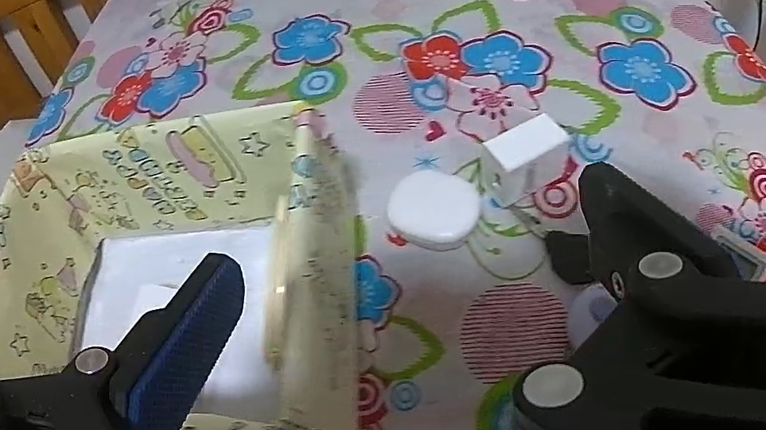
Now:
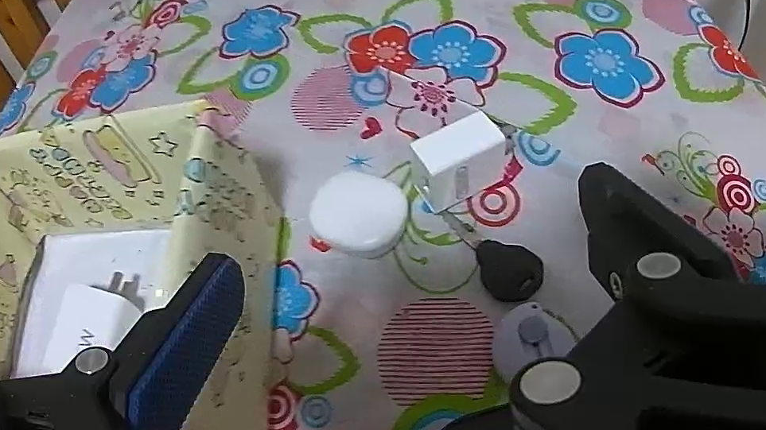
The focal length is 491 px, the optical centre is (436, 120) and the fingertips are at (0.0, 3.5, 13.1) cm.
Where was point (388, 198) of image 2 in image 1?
[463, 193]
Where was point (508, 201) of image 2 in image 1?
[568, 195]
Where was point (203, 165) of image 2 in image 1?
[310, 162]
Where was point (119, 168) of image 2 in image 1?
[202, 169]
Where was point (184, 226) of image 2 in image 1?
[301, 219]
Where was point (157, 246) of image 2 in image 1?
[232, 245]
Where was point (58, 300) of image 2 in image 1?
[128, 302]
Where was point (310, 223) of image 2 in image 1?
[388, 219]
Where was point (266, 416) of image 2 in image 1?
[355, 403]
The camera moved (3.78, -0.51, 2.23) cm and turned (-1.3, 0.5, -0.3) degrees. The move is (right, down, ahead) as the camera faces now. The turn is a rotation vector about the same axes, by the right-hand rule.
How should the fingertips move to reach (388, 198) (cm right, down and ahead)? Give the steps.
Same point in image 1: (463, 193)
Lens distortion: small
Corrected for the turn = (463, 193) rotated by (1.3, -0.5, 0.3) degrees = (458, 182)
Shift in x = 458 - 388 = 70 px
Pixels from centre = 458 - 436 = 22 px
Depth = (focal length × move right - pixels from centre × move ahead) / shift = (491 × 3.78 - 22 × 2.23) / 70 = (1855.98 - 49.06) / 70 = 1806.92 / 70 = 25.8 cm
Right of the camera = (x - centre x) × depth / focal length = (388 - 436) × 25.8 / 491 = -2.5 cm
Down from the camera = (y - centre y) × depth / focal length = (198 - 120) × 25.8 / 491 = 4.1 cm
From the fingertips = (right, down, depth) - fingertips = (-2.5, 4.1, 25.8) - (0.0, 3.5, 13.1) = (-2.5, 0.6, 12.7) cm
Between the fingers? no
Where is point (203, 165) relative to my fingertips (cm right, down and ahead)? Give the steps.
Same point in image 1: (310, 162)
Lens distortion: too large to triangulate
Depth ≈ 17.9 cm
Right of the camera ≈ -9.3 cm
Down from the camera ≈ 1.8 cm
From the fingertips = (right, down, depth) - fingertips = (-9.3, 1.8, 17.9) - (0.0, 3.5, 13.1) = (-9.3, -1.7, 4.8) cm
Between the fingers? no
